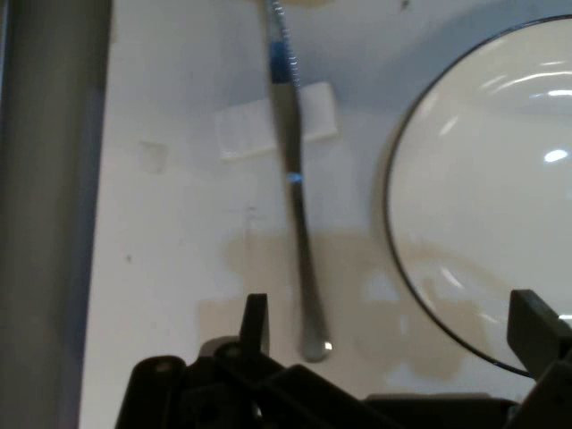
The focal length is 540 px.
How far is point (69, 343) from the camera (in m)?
0.69
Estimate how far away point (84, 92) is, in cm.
65.1
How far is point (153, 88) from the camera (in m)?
0.35
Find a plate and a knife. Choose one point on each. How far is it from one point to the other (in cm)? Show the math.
Plate: at (483, 196), depth: about 30.7 cm
Knife: at (295, 206), depth: about 33.4 cm
Gap in the image plane: about 10.6 cm
Depth gap = 33.4 - 30.7 = 2.7 cm
Distance = sqrt(gap in the image plane^2 + depth gap^2) = sqrt(10.6^2 + 2.7^2) = 10.9 cm
